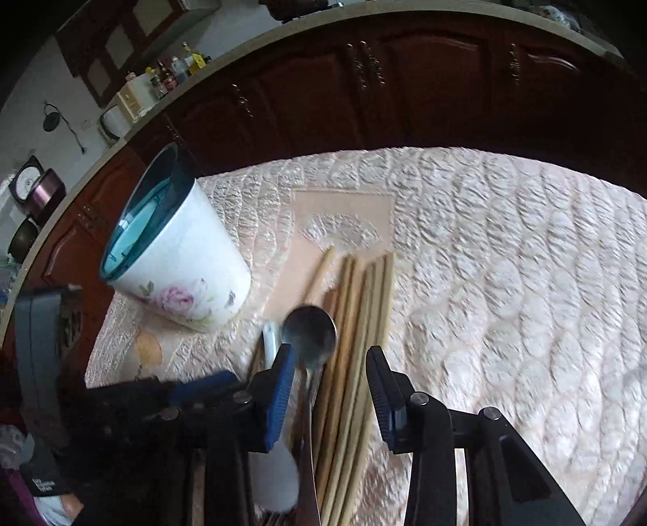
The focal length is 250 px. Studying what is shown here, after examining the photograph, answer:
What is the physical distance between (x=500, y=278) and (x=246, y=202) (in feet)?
0.860

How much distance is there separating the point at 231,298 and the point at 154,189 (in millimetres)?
140

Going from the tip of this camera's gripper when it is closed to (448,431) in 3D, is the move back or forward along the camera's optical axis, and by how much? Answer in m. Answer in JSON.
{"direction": "back", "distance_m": 0.071}

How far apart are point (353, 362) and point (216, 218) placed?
0.520 feet

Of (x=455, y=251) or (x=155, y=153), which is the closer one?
(x=455, y=251)

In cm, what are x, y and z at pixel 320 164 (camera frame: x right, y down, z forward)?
(-0.8, -11.9, 22.3)

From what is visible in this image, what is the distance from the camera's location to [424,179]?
0.585 ft

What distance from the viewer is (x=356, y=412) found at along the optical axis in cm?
13.9

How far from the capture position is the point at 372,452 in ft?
0.405

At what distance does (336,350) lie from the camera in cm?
16.8

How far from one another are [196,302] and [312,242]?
11.6 centimetres

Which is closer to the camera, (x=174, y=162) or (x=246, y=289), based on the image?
(x=174, y=162)

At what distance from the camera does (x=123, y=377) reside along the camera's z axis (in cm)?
22.1

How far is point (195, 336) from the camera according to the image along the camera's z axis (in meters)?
0.224

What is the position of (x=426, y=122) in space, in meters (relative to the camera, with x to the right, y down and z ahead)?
(0.289, -0.481, 0.576)

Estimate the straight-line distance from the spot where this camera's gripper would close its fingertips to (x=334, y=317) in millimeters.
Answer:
56

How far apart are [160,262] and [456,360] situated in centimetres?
20.5

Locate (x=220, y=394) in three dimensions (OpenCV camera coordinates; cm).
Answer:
(-7.0, 7.1, 14.1)

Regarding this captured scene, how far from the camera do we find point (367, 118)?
0.626 metres

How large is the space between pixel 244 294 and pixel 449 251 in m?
0.182

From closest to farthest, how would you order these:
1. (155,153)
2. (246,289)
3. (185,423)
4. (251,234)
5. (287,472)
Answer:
(185,423)
(287,472)
(246,289)
(251,234)
(155,153)

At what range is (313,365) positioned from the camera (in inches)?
6.18

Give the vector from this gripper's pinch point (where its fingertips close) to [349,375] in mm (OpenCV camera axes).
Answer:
(13, 22, 25)

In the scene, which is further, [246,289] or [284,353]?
[246,289]

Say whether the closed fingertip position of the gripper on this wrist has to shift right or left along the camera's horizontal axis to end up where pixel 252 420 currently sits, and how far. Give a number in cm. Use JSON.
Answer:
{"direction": "left", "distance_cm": 2.5}

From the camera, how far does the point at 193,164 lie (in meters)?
0.931

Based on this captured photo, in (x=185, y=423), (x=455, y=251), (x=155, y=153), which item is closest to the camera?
(x=185, y=423)
